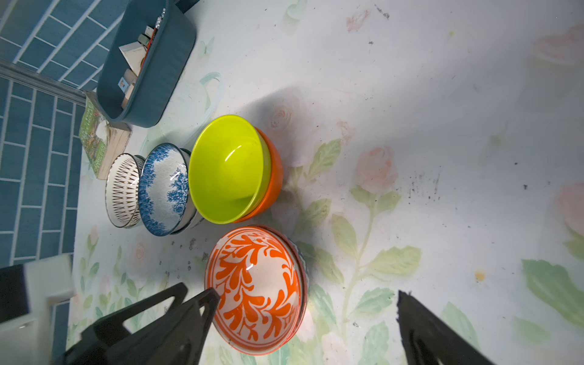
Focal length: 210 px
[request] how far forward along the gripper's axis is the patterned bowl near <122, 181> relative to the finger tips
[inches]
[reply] That'd be 10.9 in.
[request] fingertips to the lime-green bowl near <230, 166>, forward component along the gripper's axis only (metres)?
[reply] 0.192 m more.
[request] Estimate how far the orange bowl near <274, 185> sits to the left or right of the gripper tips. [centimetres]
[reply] Roughly 2.4 cm to the left.
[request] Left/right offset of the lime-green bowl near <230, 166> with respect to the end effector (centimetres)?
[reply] 8.7 cm to the left, more or less.
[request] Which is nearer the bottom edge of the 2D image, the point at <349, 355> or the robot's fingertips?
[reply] The point at <349, 355> is closer to the bottom edge than the robot's fingertips.
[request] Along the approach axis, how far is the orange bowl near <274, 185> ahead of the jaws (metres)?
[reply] 0.146 m or so.
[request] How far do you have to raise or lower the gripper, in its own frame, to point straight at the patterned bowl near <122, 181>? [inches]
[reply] The gripper should go 2.7 in down.
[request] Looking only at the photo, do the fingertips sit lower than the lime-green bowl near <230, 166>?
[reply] Yes.
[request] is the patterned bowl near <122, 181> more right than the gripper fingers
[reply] No
